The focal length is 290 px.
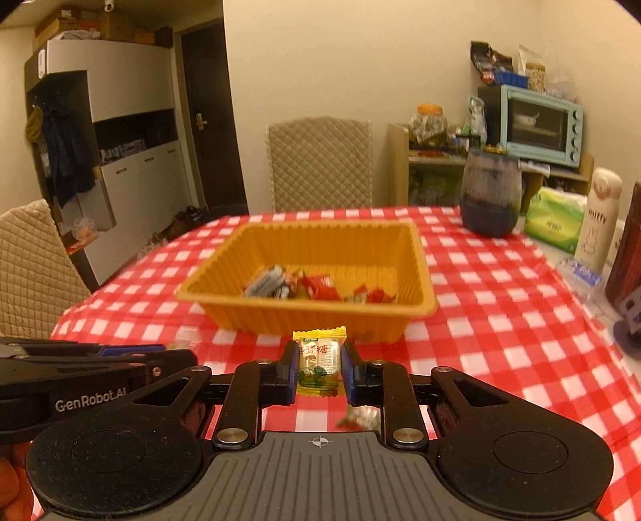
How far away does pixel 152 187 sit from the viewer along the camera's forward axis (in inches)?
92.24

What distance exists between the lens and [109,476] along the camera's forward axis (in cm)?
3.6

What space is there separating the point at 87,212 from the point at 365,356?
2495 mm

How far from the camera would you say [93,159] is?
1.63 m

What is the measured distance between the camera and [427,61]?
1.06 m

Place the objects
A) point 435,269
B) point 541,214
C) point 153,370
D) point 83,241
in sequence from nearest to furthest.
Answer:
1. point 153,370
2. point 435,269
3. point 541,214
4. point 83,241

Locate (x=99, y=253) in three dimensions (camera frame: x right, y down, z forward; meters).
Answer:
(-1.636, -0.177, 1.776)

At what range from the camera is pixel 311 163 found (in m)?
1.16

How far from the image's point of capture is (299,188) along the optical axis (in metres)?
1.20

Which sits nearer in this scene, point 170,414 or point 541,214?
point 170,414

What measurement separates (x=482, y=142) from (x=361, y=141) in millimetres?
538

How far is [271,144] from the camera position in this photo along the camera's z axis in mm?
1117

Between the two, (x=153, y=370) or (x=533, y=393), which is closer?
(x=153, y=370)

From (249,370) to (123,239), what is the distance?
2.52 meters

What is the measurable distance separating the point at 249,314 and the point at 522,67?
1.51 meters

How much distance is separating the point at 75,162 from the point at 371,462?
7.954ft

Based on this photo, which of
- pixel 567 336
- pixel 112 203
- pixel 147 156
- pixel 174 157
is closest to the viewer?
pixel 567 336

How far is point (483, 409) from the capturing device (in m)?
0.06

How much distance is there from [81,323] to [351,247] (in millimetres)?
456

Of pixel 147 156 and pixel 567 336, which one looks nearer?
pixel 567 336

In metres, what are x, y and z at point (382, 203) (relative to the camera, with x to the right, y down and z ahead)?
(0.307, -0.364, 1.432)

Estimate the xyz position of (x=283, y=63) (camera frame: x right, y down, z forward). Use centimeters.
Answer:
(-17.2, -99.6, 113.4)

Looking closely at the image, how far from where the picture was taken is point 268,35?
1060mm
